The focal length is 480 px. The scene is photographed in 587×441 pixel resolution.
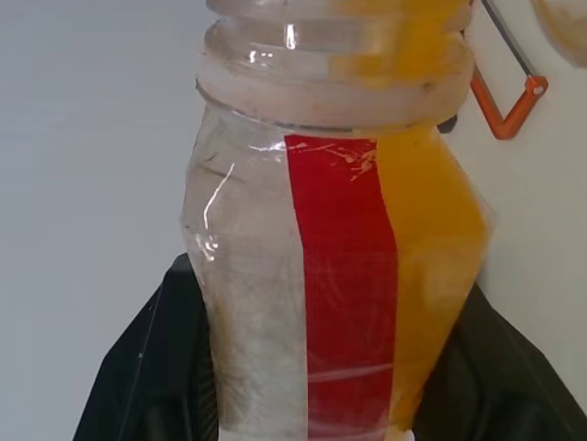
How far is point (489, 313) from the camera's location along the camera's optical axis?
0.068 m

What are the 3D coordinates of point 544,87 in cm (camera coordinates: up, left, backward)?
(9.9, -18.5, -35.8)

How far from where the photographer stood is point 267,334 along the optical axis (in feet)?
0.217

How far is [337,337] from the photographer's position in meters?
0.065

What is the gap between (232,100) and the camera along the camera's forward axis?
0.065m

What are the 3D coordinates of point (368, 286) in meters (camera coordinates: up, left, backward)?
(-0.008, -0.010, -0.061)

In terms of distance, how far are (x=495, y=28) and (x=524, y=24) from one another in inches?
1.71

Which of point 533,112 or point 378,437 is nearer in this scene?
point 378,437

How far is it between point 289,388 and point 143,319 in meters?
0.024

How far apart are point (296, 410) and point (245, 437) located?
0.039 ft

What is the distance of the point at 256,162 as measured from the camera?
2.57 inches

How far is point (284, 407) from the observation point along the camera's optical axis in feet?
0.237

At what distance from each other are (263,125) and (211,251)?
0.73 inches

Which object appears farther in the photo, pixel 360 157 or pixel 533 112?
pixel 533 112

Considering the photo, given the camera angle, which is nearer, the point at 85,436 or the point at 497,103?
the point at 85,436

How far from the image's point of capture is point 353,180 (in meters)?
0.063

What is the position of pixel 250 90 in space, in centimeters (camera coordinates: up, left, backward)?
(1.8, 0.6, -6.4)

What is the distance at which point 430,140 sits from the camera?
0.066 meters

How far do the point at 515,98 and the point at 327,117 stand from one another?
0.390 meters

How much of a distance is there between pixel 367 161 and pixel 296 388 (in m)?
0.034

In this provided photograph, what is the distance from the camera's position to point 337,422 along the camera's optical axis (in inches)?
2.88
